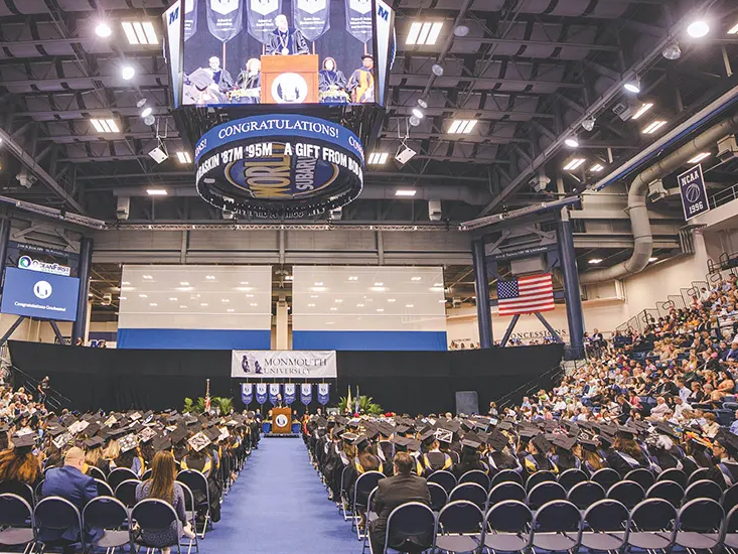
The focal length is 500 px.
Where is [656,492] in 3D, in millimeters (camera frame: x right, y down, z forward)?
(2735, 2098, 5463)

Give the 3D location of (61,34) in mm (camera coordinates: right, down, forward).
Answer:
(-7520, -5943, 11285)

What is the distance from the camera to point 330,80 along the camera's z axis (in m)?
8.84

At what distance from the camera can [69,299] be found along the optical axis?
66.6ft

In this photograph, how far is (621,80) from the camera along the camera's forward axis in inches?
539

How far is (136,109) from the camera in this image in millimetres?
14620

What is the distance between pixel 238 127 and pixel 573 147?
12.1m

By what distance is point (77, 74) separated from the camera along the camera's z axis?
1305cm

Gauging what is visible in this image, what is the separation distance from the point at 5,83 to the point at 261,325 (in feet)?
43.5

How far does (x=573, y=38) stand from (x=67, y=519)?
1498cm

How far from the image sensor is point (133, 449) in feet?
22.7

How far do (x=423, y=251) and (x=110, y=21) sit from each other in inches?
663

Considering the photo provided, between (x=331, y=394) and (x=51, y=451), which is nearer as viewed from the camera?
(x=51, y=451)

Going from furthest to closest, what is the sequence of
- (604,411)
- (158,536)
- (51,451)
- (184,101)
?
(604,411)
(184,101)
(51,451)
(158,536)

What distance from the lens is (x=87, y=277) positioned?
21.7 m

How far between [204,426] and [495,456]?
5389 millimetres

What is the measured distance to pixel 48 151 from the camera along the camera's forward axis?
683 inches

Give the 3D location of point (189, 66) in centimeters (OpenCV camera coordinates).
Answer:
(-319, -371, 851)

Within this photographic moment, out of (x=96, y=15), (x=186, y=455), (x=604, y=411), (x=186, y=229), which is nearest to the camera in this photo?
(x=186, y=455)

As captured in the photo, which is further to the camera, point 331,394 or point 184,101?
point 331,394

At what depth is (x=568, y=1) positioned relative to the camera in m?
12.2

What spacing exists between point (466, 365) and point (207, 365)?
1128 cm

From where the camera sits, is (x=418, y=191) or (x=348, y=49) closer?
(x=348, y=49)
